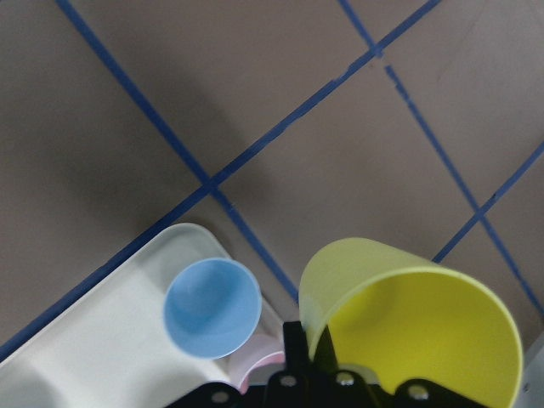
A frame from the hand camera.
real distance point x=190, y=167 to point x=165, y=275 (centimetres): 10.6
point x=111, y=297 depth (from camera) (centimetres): 35.4
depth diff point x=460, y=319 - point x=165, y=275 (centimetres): -19.8
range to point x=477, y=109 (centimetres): 49.2
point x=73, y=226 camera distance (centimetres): 34.9
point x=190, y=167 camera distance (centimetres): 38.1
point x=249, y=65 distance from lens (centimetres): 40.1
